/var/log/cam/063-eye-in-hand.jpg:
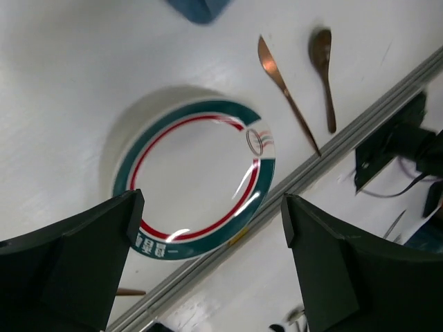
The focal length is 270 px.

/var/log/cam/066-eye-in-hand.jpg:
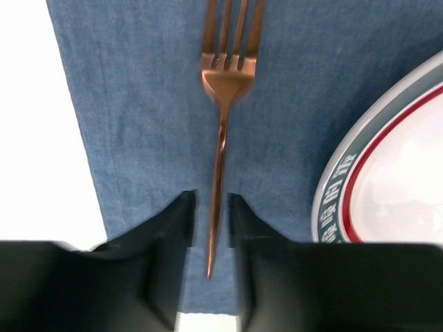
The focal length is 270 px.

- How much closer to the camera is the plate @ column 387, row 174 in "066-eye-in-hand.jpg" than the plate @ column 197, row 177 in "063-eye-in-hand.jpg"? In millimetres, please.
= 153
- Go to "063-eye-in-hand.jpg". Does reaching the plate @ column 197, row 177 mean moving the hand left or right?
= left
